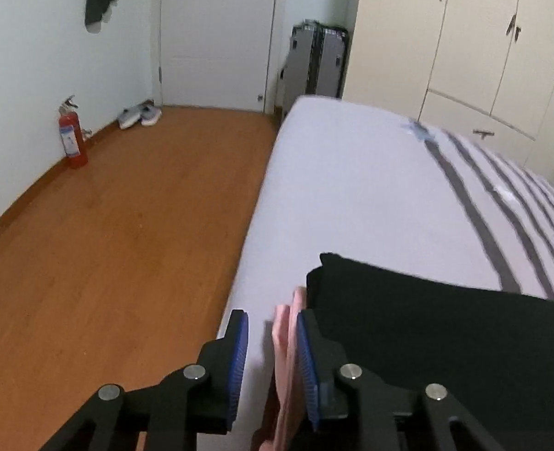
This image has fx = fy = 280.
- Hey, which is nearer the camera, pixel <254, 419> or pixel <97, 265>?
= pixel <254, 419>
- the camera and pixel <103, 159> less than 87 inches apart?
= Yes
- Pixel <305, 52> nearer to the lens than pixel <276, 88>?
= Yes
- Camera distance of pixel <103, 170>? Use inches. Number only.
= 46.6
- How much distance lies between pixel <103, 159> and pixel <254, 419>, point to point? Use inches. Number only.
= 59.6
